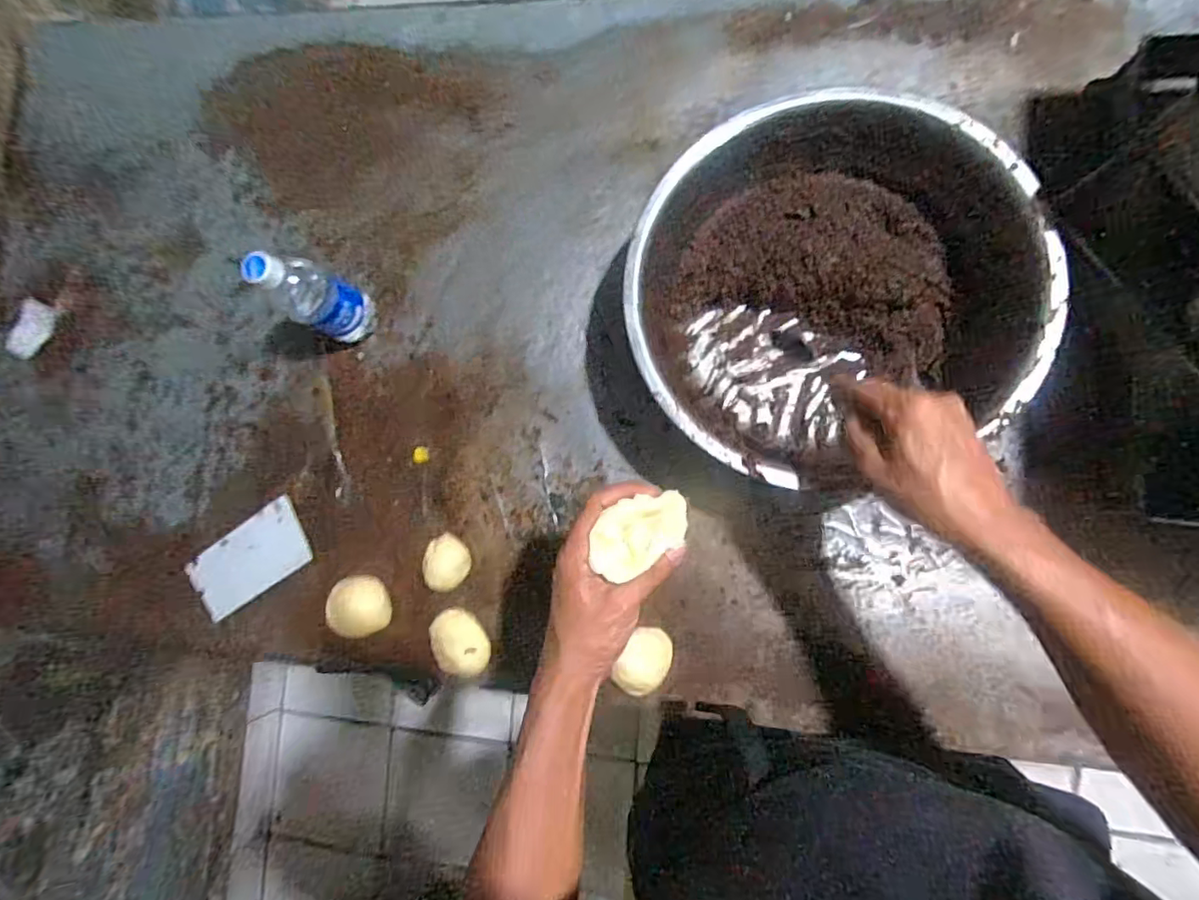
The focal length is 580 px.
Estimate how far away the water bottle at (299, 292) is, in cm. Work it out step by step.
Opposite edges: (241, 258), (373, 329)
Physical size ≈ 15.8 cm
Size in the image = √((373 − 241)² + (329 − 258)²) = 150 px
Distance = focal length × physical size ÷ size in the image = 580 × 15.8 ÷ 150 = 61.1 cm
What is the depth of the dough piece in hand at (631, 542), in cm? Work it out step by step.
Opposite edges: (588, 564), (685, 499)
Physical size ≈ 8.3 cm
Size in the image = √((685 − 588)² + (564 − 499)²) = 117 px
Distance = focal length × physical size ÷ size in the image = 580 × 8.3 ÷ 117 = 41.1 cm
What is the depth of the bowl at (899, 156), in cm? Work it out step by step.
Opposite edges: (622, 287), (1071, 287)
Physical size ≈ 43.4 cm
Size in the image = 1071 − 622 = 449 px
Distance = focal length × physical size ÷ size in the image = 580 × 43.4 ÷ 449 = 56.1 cm
